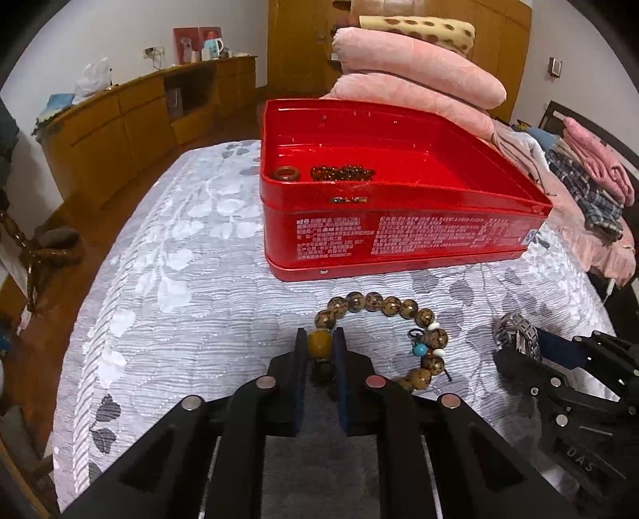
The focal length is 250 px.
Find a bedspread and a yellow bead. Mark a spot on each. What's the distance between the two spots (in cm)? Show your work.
Bedspread: pixel (185, 309), depth ≈ 13.3 cm
Yellow bead: pixel (320, 341), depth ≈ 11.7 cm
Gap across the image ≈ 8.3 cm
Depth gap = 13.3 − 11.7 = 1.6 cm
Straight-line distance = √(gap across the image² + depth gap²) = √(8.3² + 1.6²) = 8.5 cm
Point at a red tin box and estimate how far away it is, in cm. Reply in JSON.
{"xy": [442, 201], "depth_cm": 11.8}
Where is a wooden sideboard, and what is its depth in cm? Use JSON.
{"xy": [138, 127], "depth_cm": 96.3}
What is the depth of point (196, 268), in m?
0.153
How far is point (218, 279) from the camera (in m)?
0.149
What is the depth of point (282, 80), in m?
2.847
